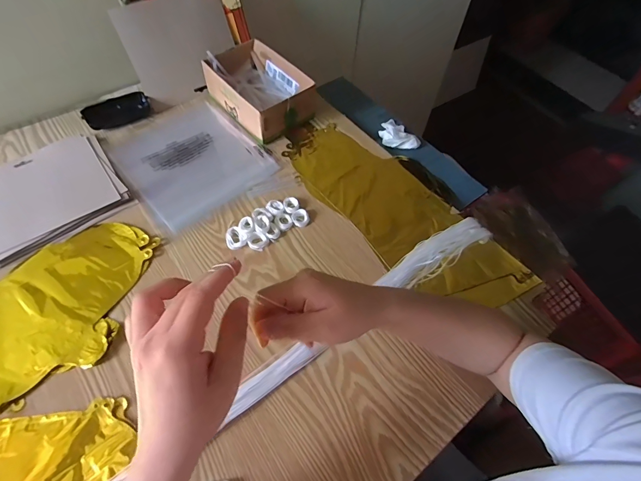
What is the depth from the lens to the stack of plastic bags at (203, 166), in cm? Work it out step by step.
Opposite edges: (135, 194), (242, 128)
Actual size across the view ≈ 21.3 cm
Apparent size = √((242 - 135)² + (194 - 128)²) = 126 px
Focal length ≈ 350 px
Distance from the camera = focal length · actual size / apparent size = 350 · 21.3 / 126 = 59.2 cm
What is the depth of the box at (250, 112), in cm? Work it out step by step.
Opposite edges: (224, 51), (301, 122)
Actual size across the view ≈ 19.0 cm
Apparent size = √((301 - 224)² + (122 - 51)²) = 105 px
Distance from the camera = focal length · actual size / apparent size = 350 · 19.0 / 105 = 63.3 cm
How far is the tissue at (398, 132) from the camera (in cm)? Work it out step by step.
Opposite edges: (381, 124), (419, 146)
Actual size across the view ≈ 8.3 cm
Apparent size = √((419 - 381)² + (146 - 124)²) = 44 px
Distance from the camera = focal length · actual size / apparent size = 350 · 8.3 / 44 = 66.0 cm
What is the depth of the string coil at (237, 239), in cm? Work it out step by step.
Opposite edges: (234, 226), (234, 250)
Actual size across the view ≈ 3.5 cm
Apparent size = 250 - 226 = 24 px
Distance from the camera = focal length · actual size / apparent size = 350 · 3.5 / 24 = 51.0 cm
